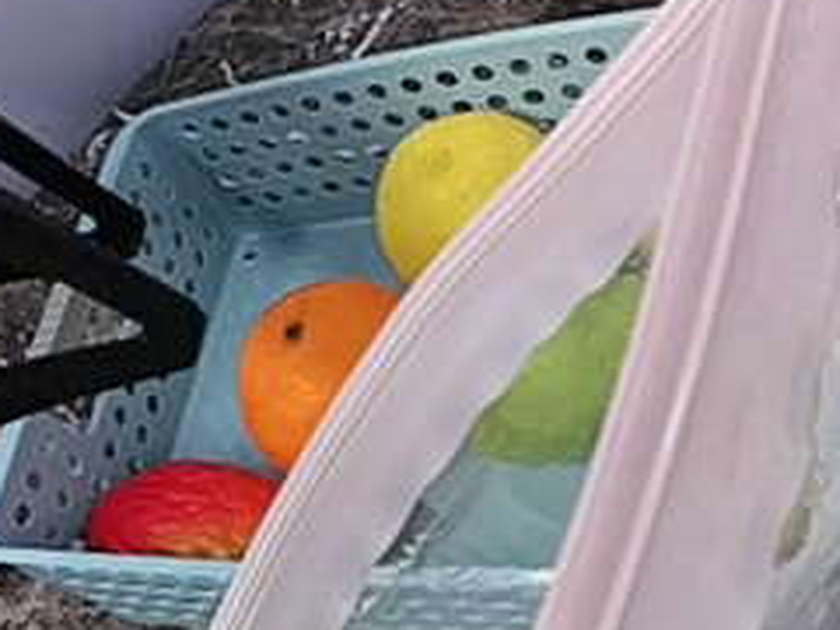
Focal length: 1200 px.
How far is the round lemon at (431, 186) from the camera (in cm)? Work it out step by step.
True size ~ 6.4 cm
Endpoints: (380, 241), (500, 114)
Apparent size = sqrt((500 - 380)**2 + (241 - 114)**2) = 175 px
Depth = focal length * true size / apparent size = 1200 * 6.4 / 175 = 43.9 cm
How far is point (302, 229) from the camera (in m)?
0.534
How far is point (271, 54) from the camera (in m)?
0.619
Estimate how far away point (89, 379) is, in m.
0.279
